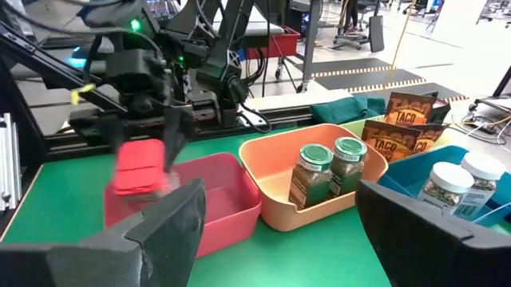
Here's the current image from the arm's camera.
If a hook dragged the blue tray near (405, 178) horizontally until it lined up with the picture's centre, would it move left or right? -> Left
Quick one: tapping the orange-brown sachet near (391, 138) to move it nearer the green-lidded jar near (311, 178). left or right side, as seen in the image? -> Right
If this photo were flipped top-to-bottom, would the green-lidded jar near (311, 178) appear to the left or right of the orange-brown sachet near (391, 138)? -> Left
